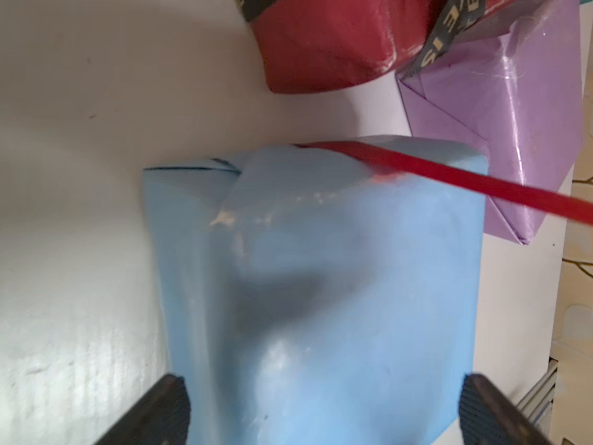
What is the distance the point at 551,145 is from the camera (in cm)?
22.9

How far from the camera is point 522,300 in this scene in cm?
46.4

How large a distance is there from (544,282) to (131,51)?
0.609 m

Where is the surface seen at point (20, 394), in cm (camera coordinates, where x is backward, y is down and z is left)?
(-13.8, 5.7, 9.7)

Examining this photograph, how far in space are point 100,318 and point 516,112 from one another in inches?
9.08

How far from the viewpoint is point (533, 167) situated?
0.216 metres

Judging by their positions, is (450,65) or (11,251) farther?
(450,65)

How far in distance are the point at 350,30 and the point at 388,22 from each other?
0.044 ft

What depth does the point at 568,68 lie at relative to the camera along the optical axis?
9.05 inches

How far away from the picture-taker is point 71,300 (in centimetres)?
14.2

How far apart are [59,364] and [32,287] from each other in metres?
0.030

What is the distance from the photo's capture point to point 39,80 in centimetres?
12.3

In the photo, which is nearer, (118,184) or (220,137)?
(118,184)

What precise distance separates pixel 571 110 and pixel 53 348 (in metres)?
0.344

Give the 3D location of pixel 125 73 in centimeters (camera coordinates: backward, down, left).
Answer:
(-13.8, -5.5, 6.6)

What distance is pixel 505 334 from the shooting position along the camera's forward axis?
1.449 ft

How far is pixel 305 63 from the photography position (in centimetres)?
13.9

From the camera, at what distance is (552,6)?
0.200m

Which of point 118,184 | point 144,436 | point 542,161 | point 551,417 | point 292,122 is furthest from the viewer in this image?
point 551,417

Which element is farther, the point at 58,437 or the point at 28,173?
the point at 58,437

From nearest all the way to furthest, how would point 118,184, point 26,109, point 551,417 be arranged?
point 26,109 → point 118,184 → point 551,417

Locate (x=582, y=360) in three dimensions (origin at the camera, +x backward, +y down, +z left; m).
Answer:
(-0.623, 0.239, -0.533)

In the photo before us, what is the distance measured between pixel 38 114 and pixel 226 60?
7.5 centimetres
